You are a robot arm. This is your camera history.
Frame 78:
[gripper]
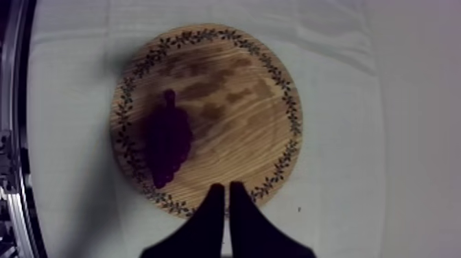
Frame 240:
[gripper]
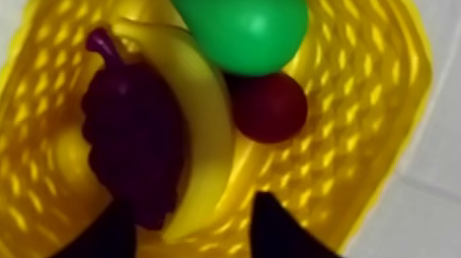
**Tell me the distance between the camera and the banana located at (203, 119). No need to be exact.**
~22 centimeters

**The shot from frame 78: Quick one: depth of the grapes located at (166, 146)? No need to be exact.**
~35 centimeters

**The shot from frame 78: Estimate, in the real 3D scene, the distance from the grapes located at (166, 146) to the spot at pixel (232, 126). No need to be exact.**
~11 centimeters

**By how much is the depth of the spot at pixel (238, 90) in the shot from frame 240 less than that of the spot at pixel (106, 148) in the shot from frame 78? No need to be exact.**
11 centimeters

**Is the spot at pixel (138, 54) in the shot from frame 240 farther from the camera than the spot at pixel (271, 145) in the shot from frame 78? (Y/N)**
N

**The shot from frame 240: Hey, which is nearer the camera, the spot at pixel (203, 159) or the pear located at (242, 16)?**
the pear located at (242, 16)

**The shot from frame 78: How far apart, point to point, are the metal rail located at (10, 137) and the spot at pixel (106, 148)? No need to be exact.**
~16 centimeters

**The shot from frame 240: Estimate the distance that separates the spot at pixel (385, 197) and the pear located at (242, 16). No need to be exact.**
~20 centimeters

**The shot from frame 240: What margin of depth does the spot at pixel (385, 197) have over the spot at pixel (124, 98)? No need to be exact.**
~11 centimeters

